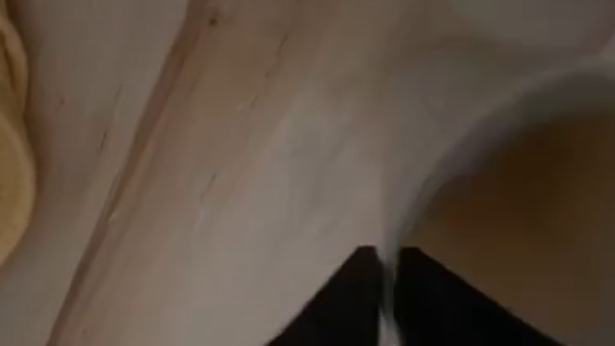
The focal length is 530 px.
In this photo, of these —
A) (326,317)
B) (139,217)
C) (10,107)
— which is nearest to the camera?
(326,317)

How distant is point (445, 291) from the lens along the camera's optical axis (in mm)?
81

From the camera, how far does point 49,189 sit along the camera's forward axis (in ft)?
0.67

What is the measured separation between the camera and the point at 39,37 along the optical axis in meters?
0.18

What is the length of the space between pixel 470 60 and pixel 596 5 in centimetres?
4.7

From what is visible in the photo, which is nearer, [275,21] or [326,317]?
[326,317]

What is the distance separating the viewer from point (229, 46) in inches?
7.29

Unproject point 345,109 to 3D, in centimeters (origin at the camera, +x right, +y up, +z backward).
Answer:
(1.4, 2.4, -19.5)

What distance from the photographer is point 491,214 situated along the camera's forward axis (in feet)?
0.67

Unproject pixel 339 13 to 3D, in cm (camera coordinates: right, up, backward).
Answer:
(1.1, 5.5, -18.1)

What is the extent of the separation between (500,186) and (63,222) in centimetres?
17.1

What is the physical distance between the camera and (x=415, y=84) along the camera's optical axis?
0.19 m

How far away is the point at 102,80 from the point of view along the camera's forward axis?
189 mm

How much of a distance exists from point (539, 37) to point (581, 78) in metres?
0.02

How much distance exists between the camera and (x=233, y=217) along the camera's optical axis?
21.2 cm

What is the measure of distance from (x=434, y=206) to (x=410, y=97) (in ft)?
0.15

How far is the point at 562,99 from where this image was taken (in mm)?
190

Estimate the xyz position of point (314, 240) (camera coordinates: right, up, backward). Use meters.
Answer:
(0.003, -0.028, -0.216)

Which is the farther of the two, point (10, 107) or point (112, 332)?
point (112, 332)

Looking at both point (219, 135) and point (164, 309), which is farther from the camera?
point (164, 309)

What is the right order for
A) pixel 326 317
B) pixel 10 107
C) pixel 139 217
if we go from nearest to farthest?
1. pixel 326 317
2. pixel 10 107
3. pixel 139 217

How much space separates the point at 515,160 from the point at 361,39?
0.249ft

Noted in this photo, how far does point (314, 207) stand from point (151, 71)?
0.259ft
